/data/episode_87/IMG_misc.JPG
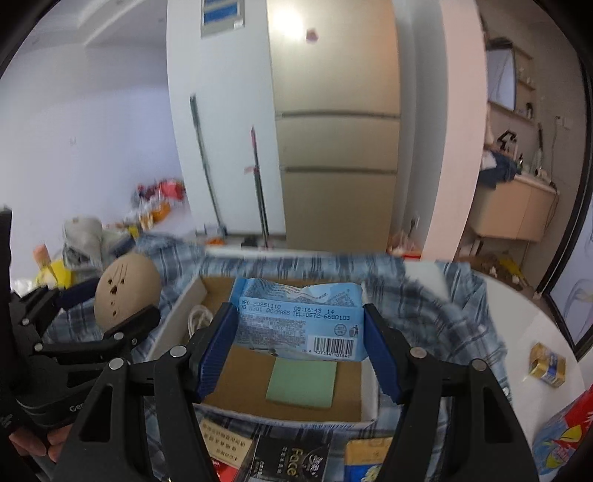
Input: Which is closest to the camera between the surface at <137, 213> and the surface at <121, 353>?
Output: The surface at <121, 353>.
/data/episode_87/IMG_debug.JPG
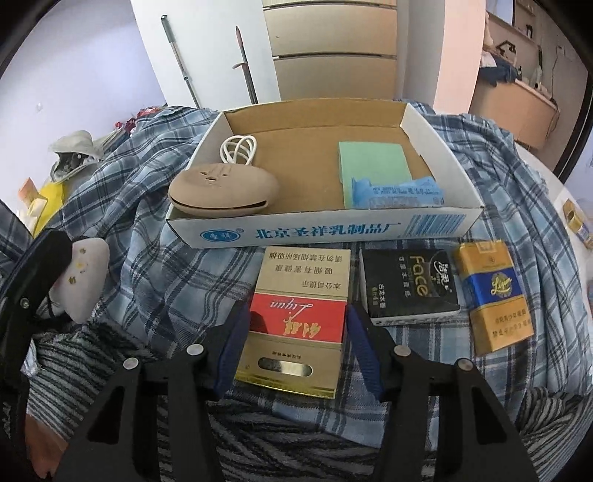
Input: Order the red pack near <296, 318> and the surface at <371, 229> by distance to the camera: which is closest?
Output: The red pack near <296, 318>.
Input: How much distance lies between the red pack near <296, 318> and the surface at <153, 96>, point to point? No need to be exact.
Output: 363 cm.
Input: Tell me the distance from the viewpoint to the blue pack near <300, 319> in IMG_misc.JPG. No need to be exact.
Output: 10 cm.
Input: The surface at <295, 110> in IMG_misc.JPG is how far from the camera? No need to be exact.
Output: 81 cm.
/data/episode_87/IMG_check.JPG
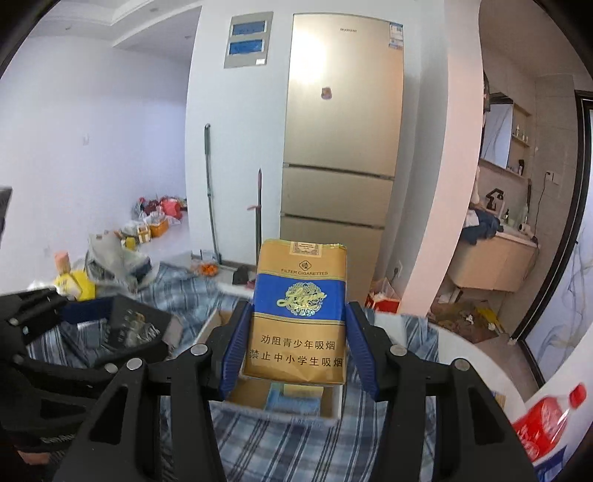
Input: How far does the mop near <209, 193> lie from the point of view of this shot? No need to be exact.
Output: 167 cm.
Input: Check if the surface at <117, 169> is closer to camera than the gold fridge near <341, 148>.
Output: Nope.
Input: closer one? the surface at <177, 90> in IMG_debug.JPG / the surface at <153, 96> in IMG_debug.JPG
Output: The surface at <177, 90> in IMG_debug.JPG.
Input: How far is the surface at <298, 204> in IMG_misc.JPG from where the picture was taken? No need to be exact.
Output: 105 cm.
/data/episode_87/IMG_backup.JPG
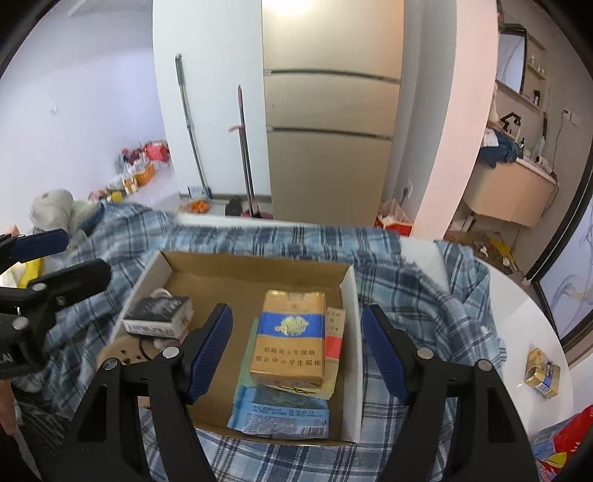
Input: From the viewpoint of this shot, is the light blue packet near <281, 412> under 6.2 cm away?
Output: Nope.
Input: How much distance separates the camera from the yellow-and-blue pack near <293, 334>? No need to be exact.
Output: 17 cm.
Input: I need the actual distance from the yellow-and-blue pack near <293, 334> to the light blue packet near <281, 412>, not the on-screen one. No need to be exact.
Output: 7 cm.
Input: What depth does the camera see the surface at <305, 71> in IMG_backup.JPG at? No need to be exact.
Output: 65 cm.
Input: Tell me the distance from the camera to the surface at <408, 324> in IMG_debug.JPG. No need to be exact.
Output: 13 cm.
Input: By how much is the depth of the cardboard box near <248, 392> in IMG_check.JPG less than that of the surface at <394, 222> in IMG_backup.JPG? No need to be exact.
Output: 87 cm.
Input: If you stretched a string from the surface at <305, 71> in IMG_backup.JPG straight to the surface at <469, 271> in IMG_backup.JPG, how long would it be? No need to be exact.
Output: 82 cm.
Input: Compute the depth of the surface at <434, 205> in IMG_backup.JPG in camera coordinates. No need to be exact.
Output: 104 cm.
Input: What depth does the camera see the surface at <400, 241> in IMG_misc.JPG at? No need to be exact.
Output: 133 cm.
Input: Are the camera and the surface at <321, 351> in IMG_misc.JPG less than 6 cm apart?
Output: Nope.
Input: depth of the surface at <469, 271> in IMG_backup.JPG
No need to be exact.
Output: 26 cm.
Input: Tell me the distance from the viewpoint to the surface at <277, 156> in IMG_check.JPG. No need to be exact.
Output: 148 cm.
